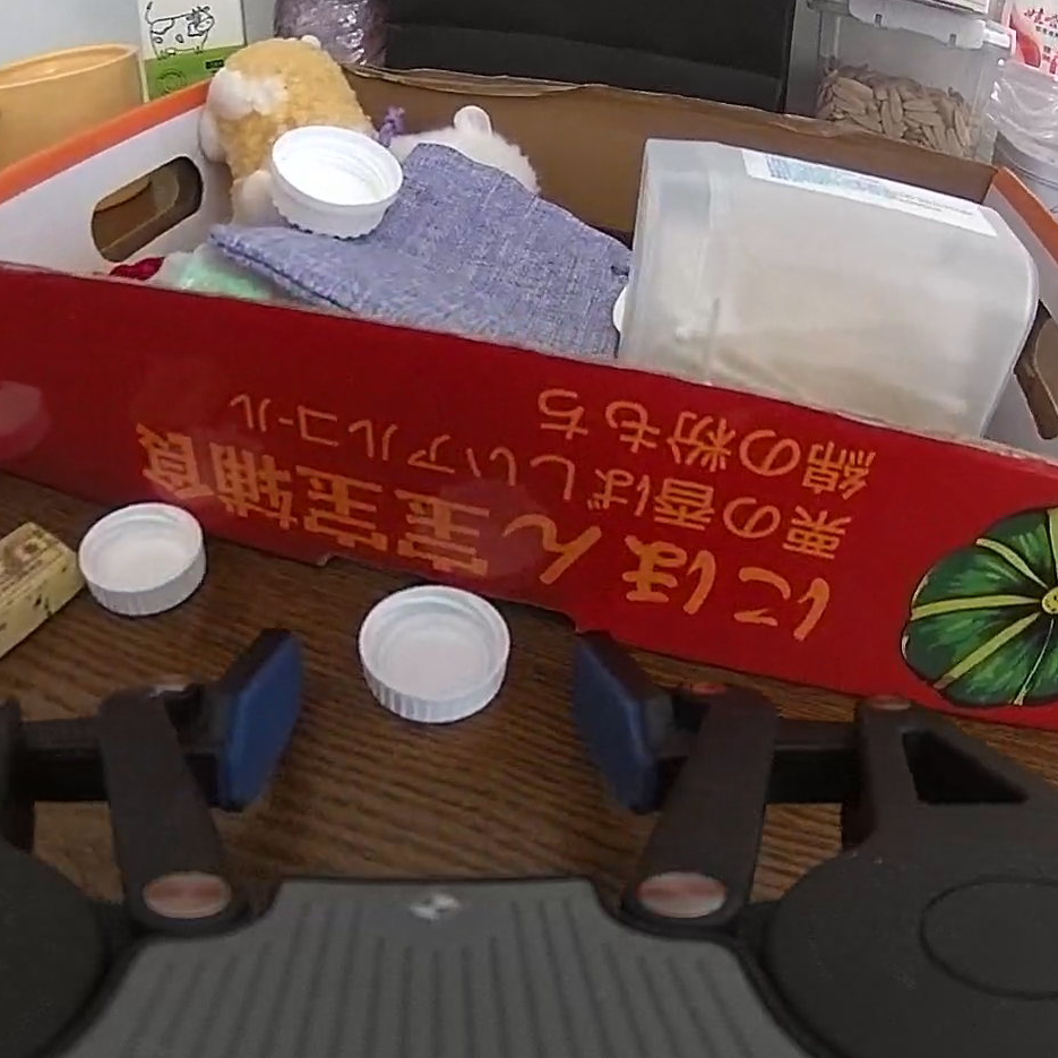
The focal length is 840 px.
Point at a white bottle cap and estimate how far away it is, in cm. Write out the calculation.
Position in the image: (433, 646)
Edge pixels: (357, 639), (505, 669)
Apparent size = √((505 - 357)² + (669 - 639)²) = 151 px
Actual size ≈ 3.0 cm
Distance = focal length × actual size / apparent size = 840 × 3.0 / 151 = 16.7 cm
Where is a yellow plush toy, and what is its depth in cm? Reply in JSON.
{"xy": [269, 88], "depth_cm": 27.9}
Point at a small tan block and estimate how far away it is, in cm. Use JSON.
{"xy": [25, 579], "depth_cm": 17.4}
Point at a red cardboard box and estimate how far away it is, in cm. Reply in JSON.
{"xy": [1017, 579], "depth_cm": 13.0}
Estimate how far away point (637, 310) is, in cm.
16.7
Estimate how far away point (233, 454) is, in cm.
18.0
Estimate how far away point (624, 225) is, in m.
0.35
